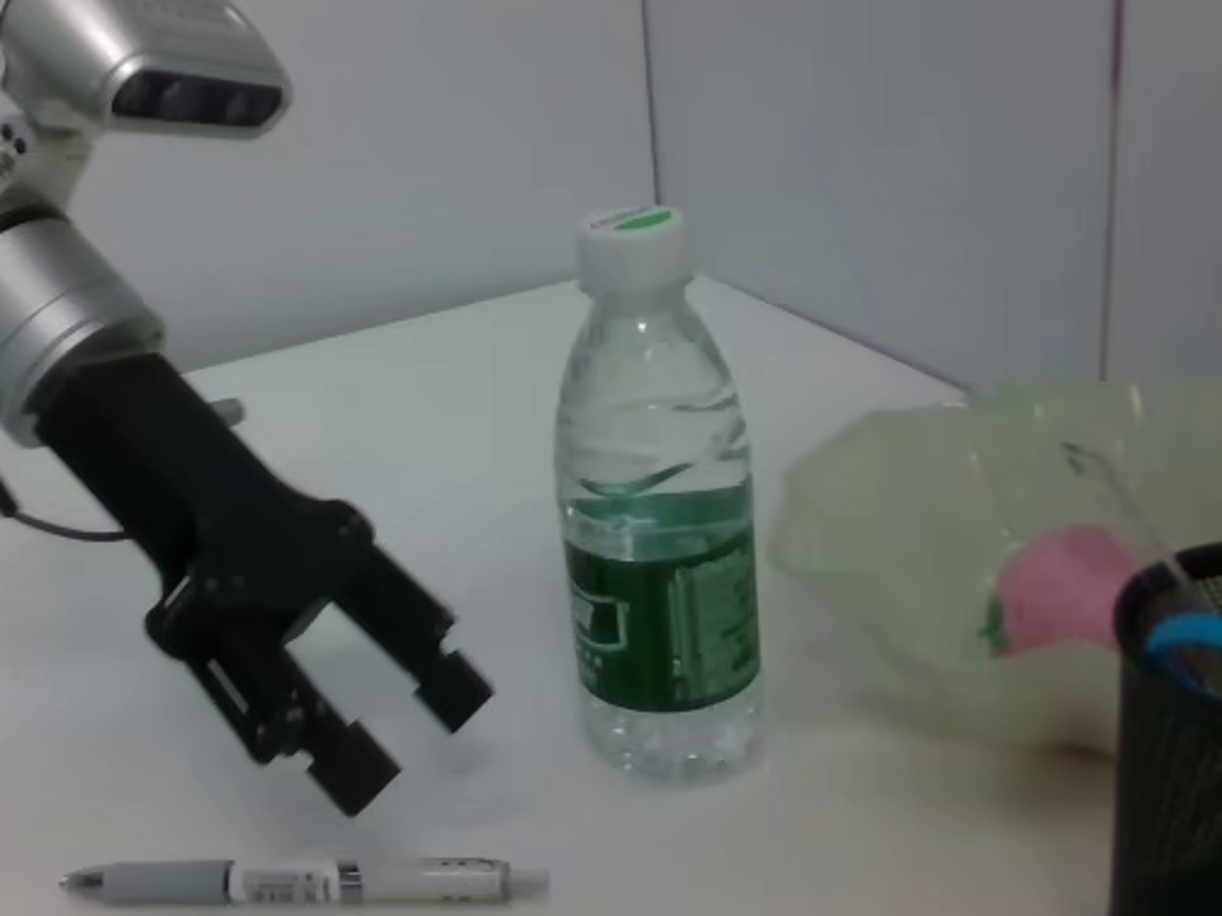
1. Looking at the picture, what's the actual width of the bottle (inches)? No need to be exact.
About 2 in.
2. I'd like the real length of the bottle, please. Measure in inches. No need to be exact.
About 7 in.
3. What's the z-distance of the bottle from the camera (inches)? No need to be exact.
About 17 in.
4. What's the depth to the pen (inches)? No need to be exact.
About 17 in.
